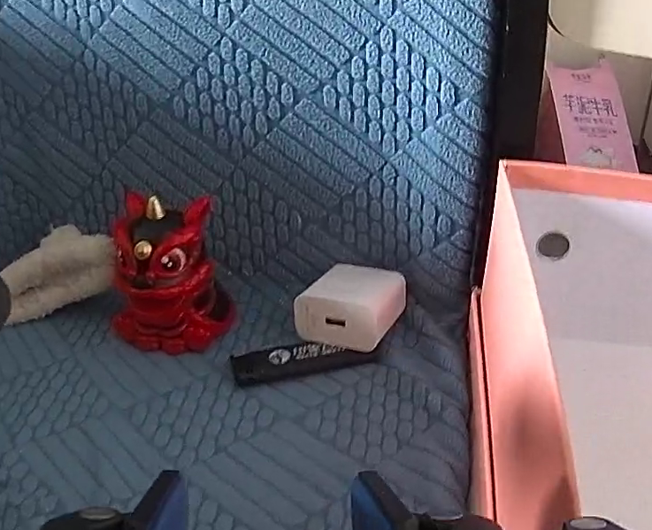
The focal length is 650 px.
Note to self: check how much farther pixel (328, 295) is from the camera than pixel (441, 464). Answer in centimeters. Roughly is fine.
6 centimetres

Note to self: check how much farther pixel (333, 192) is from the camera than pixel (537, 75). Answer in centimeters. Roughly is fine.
7 centimetres

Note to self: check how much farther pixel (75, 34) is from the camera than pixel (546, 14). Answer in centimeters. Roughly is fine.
6 centimetres

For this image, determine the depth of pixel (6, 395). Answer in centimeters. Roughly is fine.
35 centimetres

